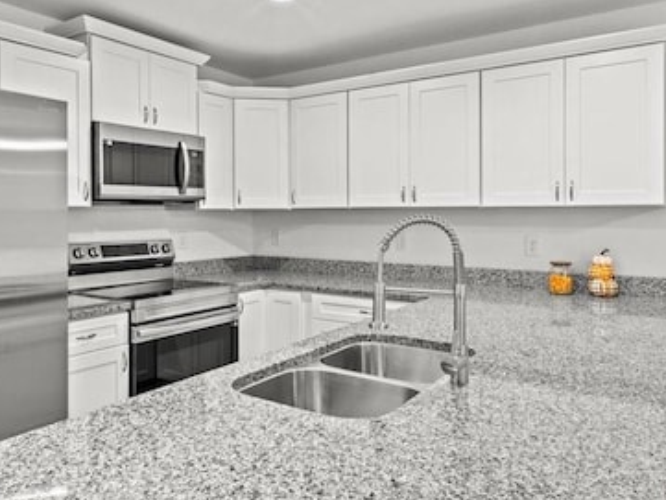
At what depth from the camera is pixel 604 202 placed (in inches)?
116

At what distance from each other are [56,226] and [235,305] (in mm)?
1385

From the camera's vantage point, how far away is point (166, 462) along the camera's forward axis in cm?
93

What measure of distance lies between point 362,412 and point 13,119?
163cm

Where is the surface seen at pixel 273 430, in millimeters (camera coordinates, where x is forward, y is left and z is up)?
(1078, 115, -341)

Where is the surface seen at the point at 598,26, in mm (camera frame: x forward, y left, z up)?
(3176, -1464, 1243)

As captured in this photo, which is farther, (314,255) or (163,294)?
(314,255)

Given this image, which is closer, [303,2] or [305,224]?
[303,2]

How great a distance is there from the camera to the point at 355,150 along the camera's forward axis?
12.1ft

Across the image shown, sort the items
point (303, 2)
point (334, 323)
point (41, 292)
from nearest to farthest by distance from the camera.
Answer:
point (41, 292)
point (303, 2)
point (334, 323)

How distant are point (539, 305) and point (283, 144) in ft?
6.72

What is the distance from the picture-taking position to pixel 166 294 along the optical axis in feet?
9.95

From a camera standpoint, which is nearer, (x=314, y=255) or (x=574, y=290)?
(x=574, y=290)

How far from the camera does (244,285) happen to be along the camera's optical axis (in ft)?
11.5

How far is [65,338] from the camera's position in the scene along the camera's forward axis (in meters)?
2.25

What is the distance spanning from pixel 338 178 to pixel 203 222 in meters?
1.04

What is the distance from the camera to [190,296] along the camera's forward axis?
305 centimetres

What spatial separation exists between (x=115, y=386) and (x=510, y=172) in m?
2.36

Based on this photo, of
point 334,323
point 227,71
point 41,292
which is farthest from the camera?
point 227,71

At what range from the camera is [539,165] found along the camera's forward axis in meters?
3.10

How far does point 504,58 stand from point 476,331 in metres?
1.80

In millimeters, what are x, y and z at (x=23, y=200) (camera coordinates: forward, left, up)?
(2046, 1173, 189)

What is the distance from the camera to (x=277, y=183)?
3.93 meters
